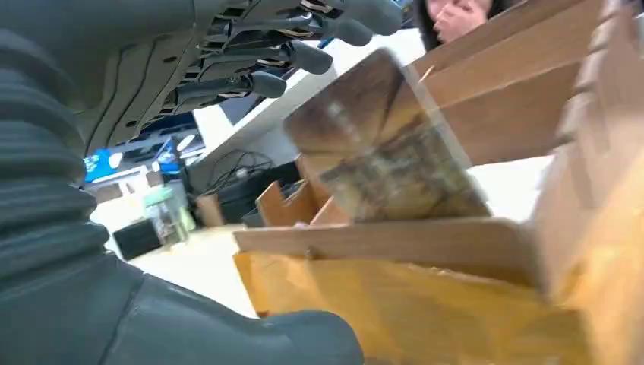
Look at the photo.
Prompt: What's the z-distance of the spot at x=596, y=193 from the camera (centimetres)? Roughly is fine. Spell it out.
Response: Nine centimetres.

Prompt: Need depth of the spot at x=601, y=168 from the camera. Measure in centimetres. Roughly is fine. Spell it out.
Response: Ten centimetres.

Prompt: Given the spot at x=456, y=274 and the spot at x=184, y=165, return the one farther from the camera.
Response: The spot at x=184, y=165.

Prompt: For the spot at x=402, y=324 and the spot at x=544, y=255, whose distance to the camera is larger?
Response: The spot at x=402, y=324.

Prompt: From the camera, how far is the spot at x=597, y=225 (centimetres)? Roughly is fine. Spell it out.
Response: Nine centimetres.

